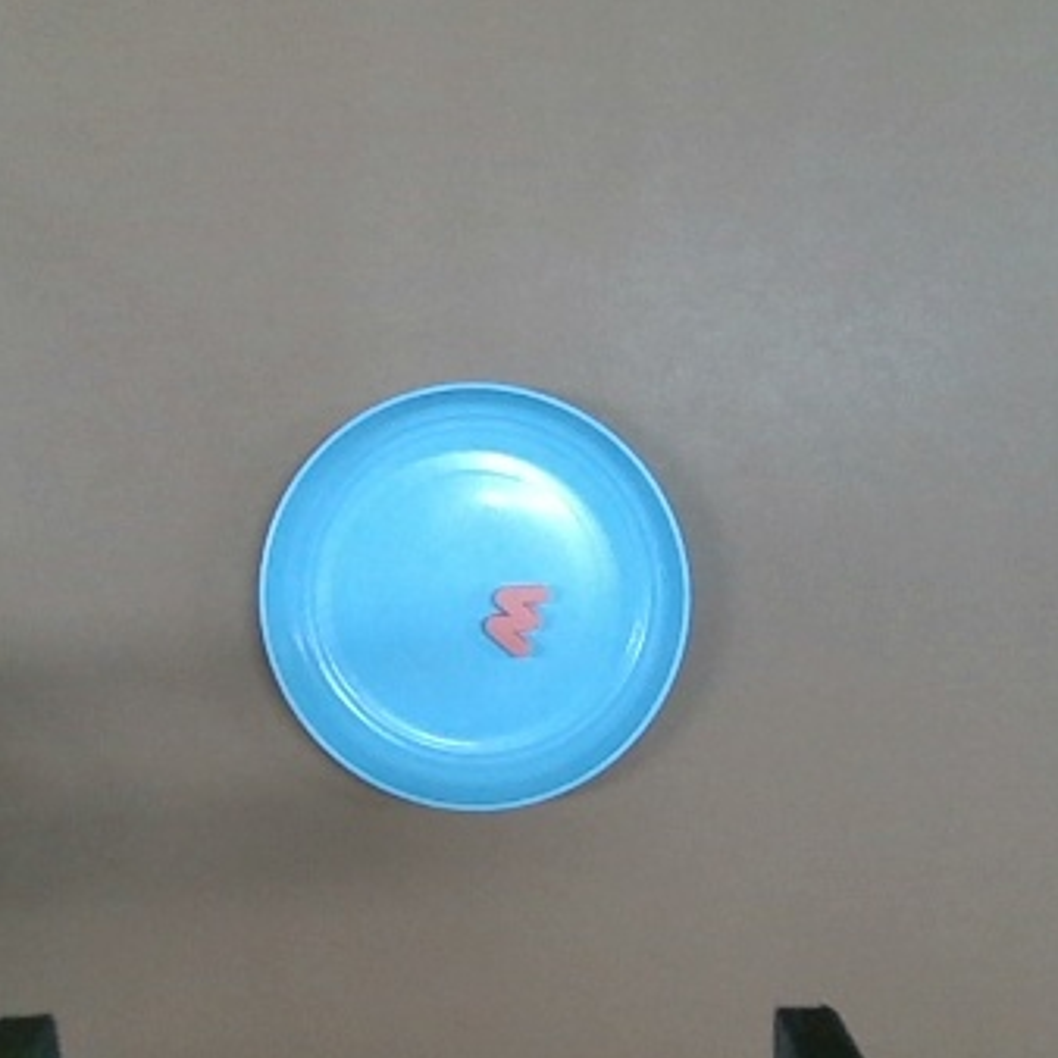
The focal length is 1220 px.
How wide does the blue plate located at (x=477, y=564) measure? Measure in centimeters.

About 19.8 centimeters

